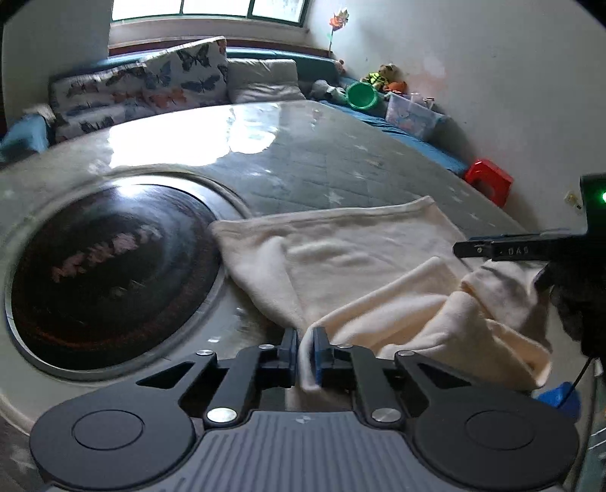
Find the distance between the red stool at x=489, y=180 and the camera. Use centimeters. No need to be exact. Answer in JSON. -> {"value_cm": 141}
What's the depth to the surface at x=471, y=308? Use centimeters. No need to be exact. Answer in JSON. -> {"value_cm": 14}
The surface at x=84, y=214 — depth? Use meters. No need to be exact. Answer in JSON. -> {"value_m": 0.22}
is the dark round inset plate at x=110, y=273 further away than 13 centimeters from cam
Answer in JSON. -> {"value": true}
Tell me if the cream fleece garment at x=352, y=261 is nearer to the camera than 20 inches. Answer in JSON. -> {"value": true}
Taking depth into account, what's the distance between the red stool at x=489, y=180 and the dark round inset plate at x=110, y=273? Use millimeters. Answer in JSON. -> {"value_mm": 1872}
